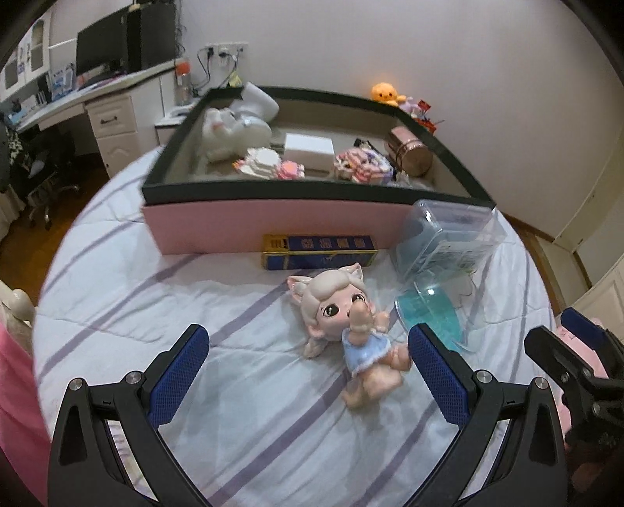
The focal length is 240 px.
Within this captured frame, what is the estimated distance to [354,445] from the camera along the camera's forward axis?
0.319 feet

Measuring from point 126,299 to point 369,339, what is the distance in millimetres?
151

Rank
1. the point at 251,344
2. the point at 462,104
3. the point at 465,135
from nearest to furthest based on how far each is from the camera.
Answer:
the point at 251,344
the point at 462,104
the point at 465,135

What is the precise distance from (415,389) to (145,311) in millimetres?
175

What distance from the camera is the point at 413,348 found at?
0.099 metres

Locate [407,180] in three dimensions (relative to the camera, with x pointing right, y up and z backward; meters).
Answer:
(0.111, 0.083, -0.237)

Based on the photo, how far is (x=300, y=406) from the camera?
10.9 centimetres

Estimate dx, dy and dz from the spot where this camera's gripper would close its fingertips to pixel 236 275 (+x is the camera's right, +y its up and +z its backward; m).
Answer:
(-0.046, 0.023, -0.023)

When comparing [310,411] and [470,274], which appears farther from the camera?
[470,274]

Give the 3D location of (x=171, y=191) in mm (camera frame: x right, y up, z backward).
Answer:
(-77, 37, -118)

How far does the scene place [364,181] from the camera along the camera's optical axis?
0.212 m

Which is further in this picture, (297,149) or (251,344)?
(297,149)

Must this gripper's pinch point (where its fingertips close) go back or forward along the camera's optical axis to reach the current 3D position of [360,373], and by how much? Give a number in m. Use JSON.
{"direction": "back", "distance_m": 0.030}

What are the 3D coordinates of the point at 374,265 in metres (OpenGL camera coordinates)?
(0.052, -0.006, -0.177)

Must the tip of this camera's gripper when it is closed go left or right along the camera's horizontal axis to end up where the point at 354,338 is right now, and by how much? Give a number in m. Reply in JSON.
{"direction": "right", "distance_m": 0.023}

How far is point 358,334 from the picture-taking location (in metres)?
0.105

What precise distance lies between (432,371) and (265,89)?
0.341 metres

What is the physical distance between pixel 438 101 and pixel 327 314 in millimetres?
1538

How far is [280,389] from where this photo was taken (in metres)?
0.114

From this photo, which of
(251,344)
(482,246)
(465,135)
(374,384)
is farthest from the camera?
(465,135)

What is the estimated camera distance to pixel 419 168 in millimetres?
253

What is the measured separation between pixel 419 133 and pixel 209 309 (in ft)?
1.025

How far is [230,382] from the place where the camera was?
0.364 ft

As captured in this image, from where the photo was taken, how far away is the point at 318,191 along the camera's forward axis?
13.5cm

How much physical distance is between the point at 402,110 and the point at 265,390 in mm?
374

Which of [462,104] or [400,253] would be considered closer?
[400,253]

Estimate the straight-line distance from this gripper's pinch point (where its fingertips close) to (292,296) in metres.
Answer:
0.016
